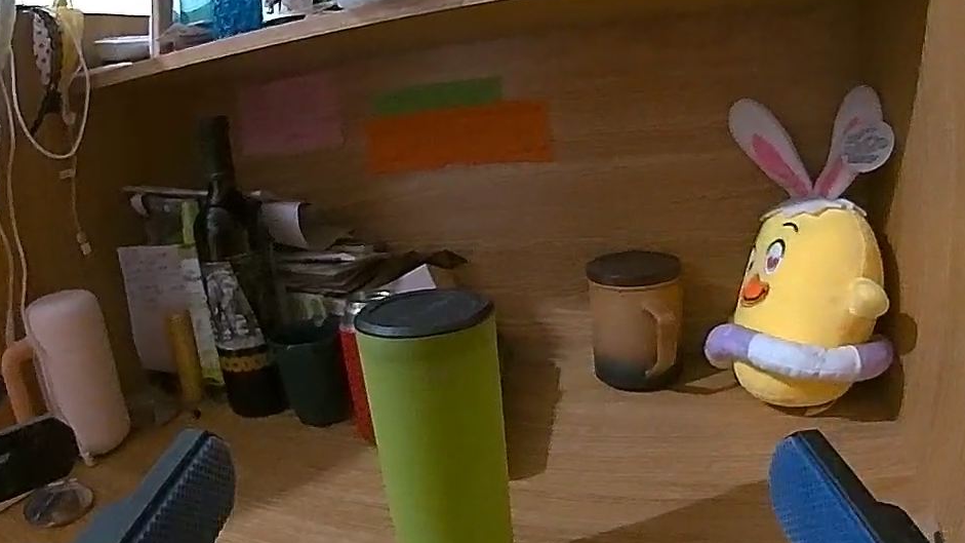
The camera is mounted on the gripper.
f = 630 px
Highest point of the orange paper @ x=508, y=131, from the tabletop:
26.9 cm
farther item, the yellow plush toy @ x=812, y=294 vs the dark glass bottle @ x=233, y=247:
The dark glass bottle
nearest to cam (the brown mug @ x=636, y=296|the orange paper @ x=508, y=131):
The brown mug
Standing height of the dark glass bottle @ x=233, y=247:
26.5 cm
